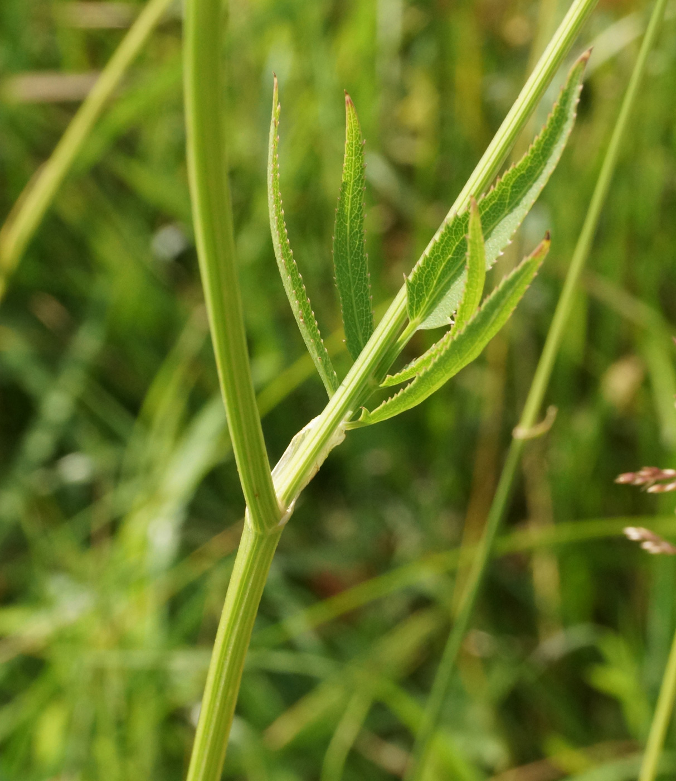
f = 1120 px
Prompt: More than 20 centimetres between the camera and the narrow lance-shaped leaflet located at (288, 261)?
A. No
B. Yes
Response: A

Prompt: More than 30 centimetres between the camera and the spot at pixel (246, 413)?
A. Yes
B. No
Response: B

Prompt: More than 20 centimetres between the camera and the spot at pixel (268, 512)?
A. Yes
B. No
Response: B

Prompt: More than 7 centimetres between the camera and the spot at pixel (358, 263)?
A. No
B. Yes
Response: B

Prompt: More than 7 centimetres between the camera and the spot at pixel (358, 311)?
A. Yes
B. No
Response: A

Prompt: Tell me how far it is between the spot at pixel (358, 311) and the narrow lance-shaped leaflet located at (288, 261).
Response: 1.1 centimetres

